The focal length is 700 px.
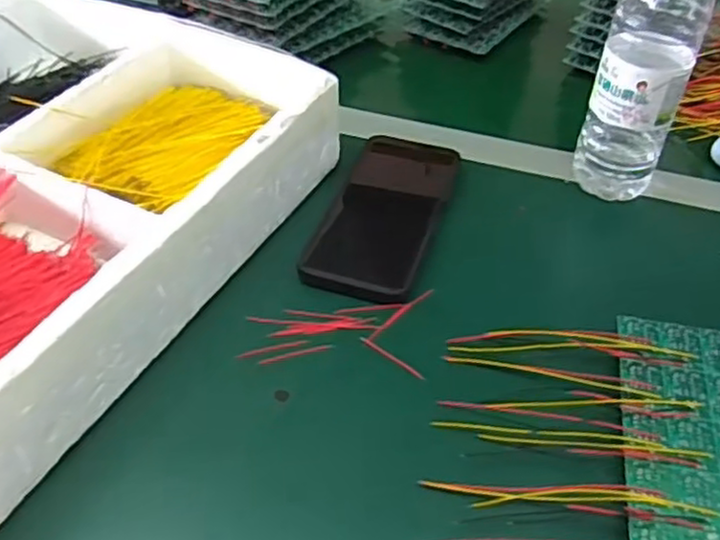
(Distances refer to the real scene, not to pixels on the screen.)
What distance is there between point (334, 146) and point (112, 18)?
0.730 feet

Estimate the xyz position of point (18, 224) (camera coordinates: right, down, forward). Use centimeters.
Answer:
(-23.0, -3.1, 49.1)

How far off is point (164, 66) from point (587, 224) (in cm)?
37.2

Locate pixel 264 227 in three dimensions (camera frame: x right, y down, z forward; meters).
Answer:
(-0.067, -0.030, 0.502)

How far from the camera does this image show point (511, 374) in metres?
0.415

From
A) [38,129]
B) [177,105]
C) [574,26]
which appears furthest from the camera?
[574,26]

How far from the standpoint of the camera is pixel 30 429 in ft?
1.174

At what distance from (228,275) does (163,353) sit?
7.1cm

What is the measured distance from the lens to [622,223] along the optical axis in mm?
551

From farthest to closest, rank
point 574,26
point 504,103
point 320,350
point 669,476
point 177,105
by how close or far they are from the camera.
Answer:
point 504,103, point 574,26, point 177,105, point 320,350, point 669,476

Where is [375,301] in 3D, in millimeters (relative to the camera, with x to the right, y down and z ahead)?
(11, 21, 468)

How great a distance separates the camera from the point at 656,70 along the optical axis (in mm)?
476

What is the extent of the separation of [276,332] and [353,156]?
0.187m

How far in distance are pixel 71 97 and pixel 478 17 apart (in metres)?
0.402

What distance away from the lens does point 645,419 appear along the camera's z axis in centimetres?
38.8

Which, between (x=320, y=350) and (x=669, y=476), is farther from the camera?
(x=320, y=350)

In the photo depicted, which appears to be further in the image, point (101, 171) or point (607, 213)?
point (607, 213)

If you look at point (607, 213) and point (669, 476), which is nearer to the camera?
point (669, 476)

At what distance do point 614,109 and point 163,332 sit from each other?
1.140 feet

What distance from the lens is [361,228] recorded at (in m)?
0.506

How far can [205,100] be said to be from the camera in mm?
555

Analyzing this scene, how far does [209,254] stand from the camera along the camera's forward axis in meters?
0.449

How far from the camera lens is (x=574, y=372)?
0.410 metres
